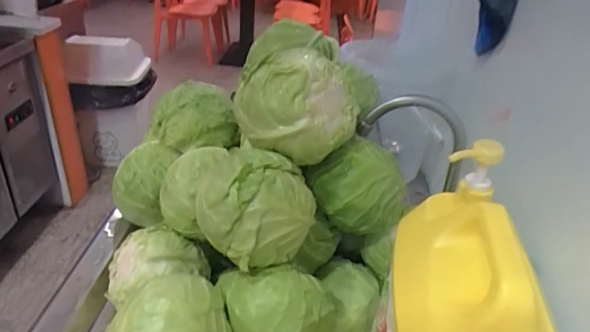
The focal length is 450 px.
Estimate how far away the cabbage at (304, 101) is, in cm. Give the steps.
Edges: (295, 21), (296, 164)
Physical size ≈ 18.0 cm
Apparent size = √((296 - 295)² + (164 - 21)²) = 143 px
Depth = focal length × physical size / apparent size = 450 × 18.0 / 143 = 56.6 cm
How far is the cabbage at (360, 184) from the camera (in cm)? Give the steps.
Edges: (335, 150), (386, 227)
Physical size ≈ 12.4 cm
Apparent size = √((386 - 335)² + (227 - 150)²) = 92 px
Depth = focal length × physical size / apparent size = 450 × 12.4 / 92 = 60.7 cm
